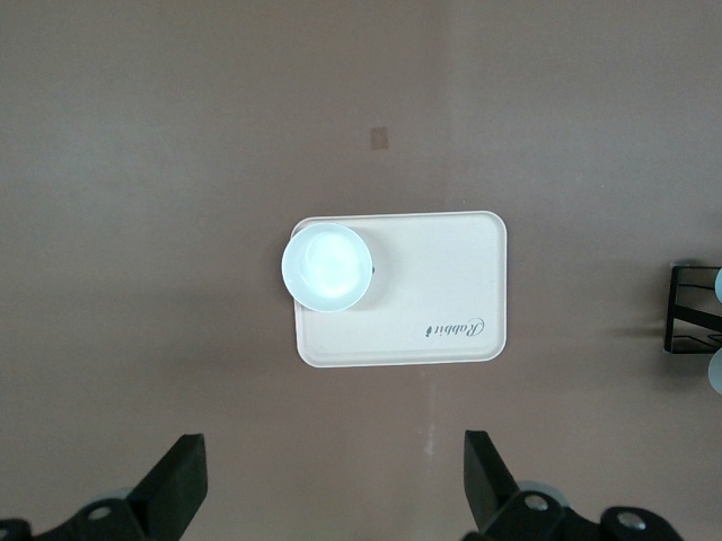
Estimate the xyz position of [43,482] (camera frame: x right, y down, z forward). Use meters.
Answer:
(-0.494, 0.320, 0.668)

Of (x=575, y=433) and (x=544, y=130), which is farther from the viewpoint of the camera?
(x=575, y=433)

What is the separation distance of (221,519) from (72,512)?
22.9 centimetres

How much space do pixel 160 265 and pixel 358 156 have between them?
324 mm

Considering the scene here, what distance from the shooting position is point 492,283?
633 millimetres

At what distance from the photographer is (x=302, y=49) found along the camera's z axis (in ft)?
1.93

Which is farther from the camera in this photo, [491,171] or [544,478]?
[544,478]

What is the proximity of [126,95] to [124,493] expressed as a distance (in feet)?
1.97

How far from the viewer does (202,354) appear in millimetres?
646

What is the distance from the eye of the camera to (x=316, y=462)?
671 mm

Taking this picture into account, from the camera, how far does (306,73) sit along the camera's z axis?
0.59 m

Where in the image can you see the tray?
(452,287)

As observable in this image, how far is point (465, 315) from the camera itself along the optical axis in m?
0.64

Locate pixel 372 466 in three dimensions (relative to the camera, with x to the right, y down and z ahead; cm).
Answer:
(1.3, 29.4, 67.2)

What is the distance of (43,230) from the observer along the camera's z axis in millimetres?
620

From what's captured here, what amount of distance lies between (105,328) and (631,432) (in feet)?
2.66

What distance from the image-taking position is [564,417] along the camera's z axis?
0.66m
